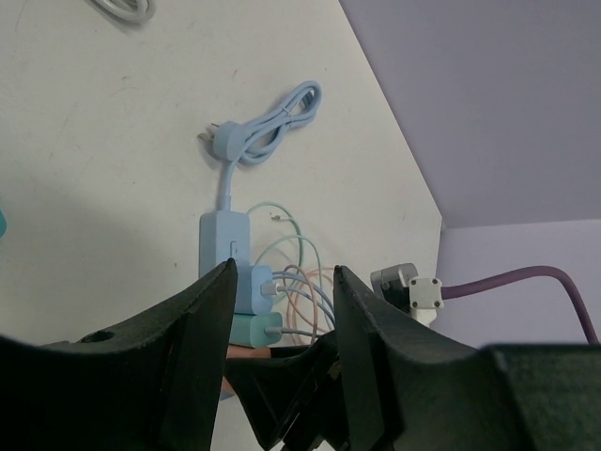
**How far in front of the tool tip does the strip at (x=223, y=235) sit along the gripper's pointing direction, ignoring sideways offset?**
~0.134 m

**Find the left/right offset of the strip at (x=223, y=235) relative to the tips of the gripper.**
left: 0.067 m

